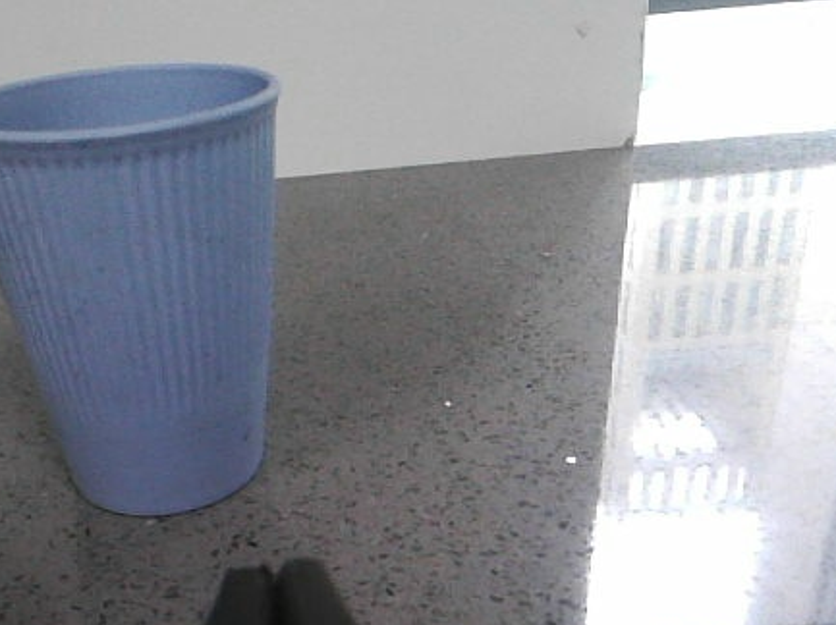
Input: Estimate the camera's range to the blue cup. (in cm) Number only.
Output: 22
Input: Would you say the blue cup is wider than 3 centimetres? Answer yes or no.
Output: yes
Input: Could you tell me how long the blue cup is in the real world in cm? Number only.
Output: 13
